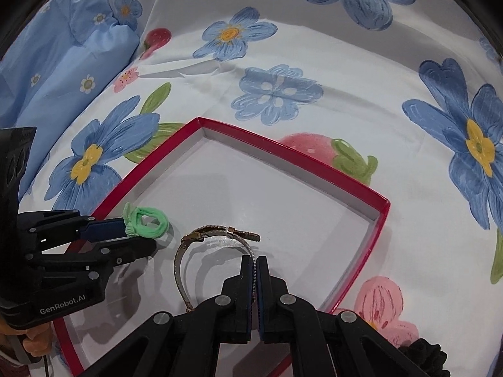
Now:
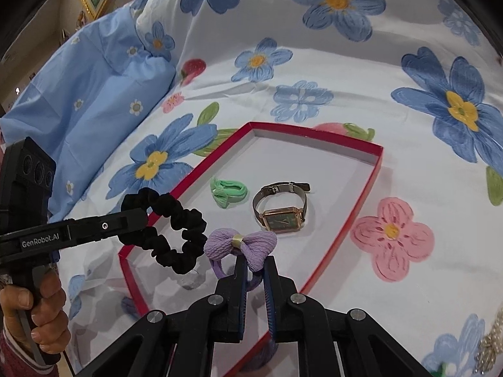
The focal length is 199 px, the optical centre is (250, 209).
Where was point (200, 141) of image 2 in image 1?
[137, 138]
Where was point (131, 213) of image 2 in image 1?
moved
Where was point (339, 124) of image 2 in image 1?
[325, 139]
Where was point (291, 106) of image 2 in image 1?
[261, 98]
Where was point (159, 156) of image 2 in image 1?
[94, 152]
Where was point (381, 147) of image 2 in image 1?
[387, 202]
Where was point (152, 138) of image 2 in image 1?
[94, 125]
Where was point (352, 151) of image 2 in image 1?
[340, 191]
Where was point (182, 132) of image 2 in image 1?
[123, 121]
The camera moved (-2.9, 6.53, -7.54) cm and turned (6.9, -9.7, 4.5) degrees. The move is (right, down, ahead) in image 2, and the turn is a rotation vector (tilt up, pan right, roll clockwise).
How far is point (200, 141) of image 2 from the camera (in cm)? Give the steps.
In image 1: (137, 138)
Lens distortion: too large to triangulate
Estimated depth ≈ 33.0 cm
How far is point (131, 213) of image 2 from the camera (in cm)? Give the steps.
In image 1: it moved, so can't triangulate
Estimated depth ≈ 14.3 cm
